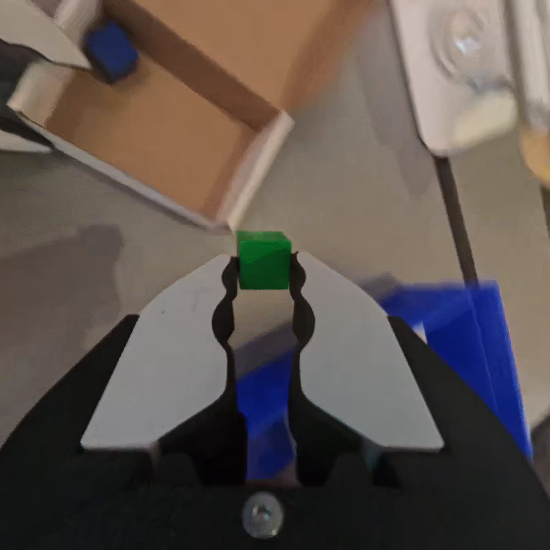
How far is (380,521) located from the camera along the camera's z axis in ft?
0.157

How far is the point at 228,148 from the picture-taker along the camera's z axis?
0.996 ft

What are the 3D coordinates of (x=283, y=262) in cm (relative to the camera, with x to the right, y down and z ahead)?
(0.3, -0.4, 13.2)

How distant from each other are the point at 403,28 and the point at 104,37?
299 millimetres

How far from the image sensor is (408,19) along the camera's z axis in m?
0.366

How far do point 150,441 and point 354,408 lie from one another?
4.0cm

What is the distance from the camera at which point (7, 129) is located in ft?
0.683

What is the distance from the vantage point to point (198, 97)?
0.289 meters

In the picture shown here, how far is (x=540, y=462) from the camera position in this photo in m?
1.729

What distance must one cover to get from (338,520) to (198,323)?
0.184 feet

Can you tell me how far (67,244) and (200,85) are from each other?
166mm

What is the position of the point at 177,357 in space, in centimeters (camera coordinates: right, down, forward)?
(-2.4, 2.0, 7.9)

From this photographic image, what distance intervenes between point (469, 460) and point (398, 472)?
14mm

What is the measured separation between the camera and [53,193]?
25.2 cm

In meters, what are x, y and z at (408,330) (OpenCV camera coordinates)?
(0.035, 0.015, 0.090)

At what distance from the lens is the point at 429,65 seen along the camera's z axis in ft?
1.257

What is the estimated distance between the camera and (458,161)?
420 millimetres

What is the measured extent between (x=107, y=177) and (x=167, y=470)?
264 millimetres
